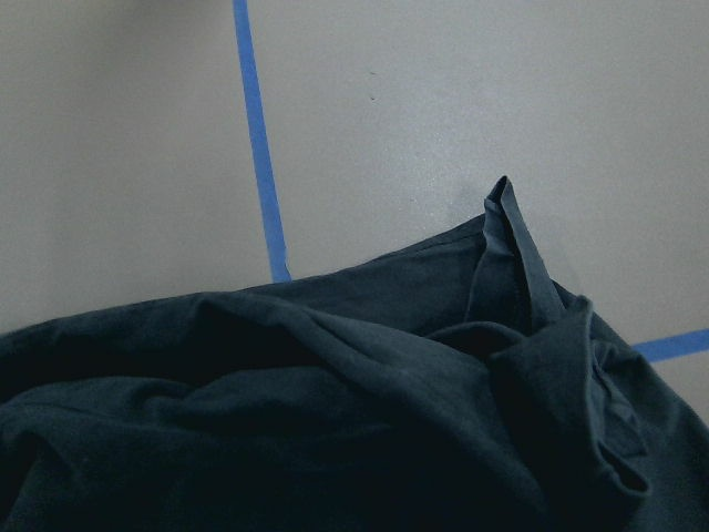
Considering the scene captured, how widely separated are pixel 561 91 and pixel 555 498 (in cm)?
24.3

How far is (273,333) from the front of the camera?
21.4cm

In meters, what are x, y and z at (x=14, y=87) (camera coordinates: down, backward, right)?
(-0.119, -0.342, -0.229)

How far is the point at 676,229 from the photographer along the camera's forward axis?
27.2cm

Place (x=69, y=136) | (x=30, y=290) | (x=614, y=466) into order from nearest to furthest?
(x=614, y=466), (x=30, y=290), (x=69, y=136)

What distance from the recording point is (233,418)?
7.97 inches

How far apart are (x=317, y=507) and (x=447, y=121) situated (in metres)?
0.224

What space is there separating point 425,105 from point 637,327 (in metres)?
0.173

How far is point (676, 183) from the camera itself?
0.932 ft

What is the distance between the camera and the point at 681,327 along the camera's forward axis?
0.815ft

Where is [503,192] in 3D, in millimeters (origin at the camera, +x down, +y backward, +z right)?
(-39, -279, 80)

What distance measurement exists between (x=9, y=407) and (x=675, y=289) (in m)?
0.313

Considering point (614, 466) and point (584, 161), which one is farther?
point (584, 161)

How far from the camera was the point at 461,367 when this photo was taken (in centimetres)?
20.2

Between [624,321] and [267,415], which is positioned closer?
[267,415]

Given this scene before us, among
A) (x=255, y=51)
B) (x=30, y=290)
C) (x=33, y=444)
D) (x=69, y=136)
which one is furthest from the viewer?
(x=255, y=51)

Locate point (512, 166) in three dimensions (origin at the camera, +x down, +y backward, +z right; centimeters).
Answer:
(-5.6, -29.4, 9.0)

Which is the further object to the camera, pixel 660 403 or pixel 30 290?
pixel 30 290

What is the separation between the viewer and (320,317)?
0.203m

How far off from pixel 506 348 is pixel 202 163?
0.206m

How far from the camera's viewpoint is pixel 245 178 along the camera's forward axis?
0.982ft

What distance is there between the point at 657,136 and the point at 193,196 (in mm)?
272

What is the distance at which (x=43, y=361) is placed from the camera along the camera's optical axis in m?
0.234
